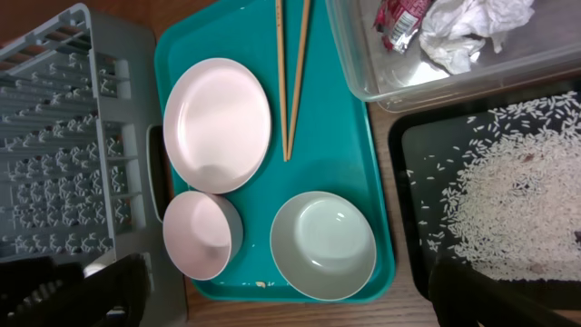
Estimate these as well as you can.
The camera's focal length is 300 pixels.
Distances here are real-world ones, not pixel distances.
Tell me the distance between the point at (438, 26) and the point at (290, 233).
26.5 cm.
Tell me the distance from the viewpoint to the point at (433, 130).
30.8 cm.
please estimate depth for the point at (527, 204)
27.4 cm.
